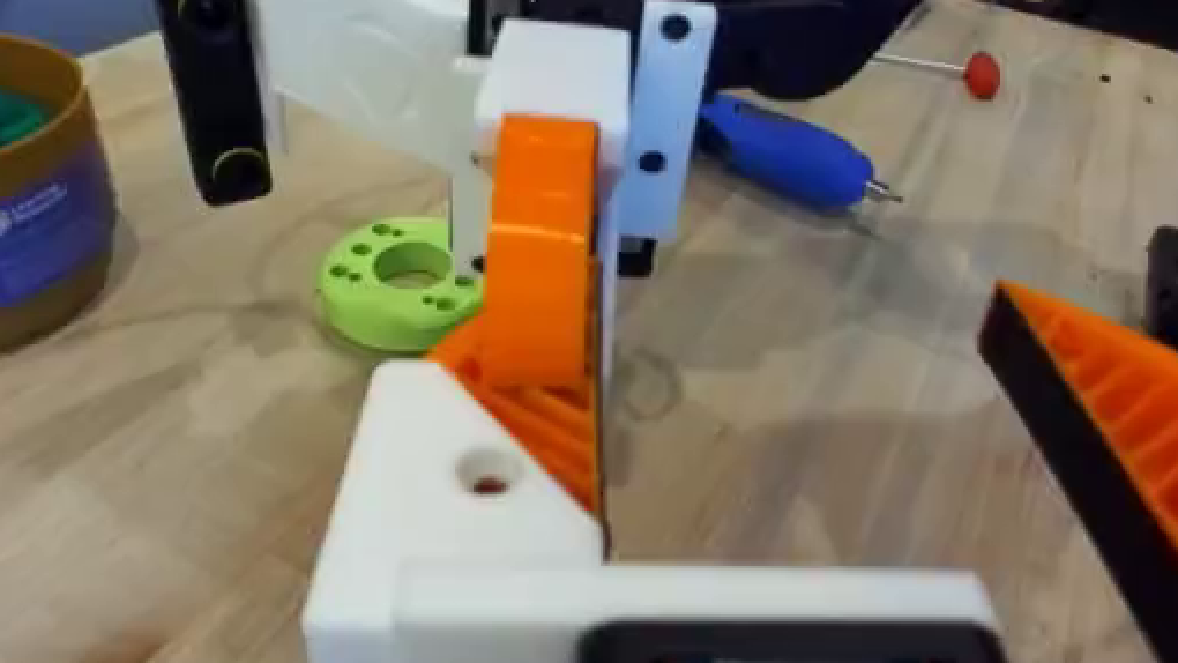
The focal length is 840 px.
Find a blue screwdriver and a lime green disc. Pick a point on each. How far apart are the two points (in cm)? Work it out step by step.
Blue screwdriver: at (791, 155), depth ~ 51.6 cm
Lime green disc: at (400, 296), depth ~ 39.8 cm
Difference in the image plane ~ 22.7 cm
Depth difference = 51.6 - 39.8 = 11.8 cm
Total distance = sqrt(difference in the image plane**2 + depth difference**2) = sqrt(22.7**2 + 11.8**2) = 25.6 cm
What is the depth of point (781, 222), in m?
0.519
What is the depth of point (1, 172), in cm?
32.9
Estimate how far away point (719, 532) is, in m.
0.336
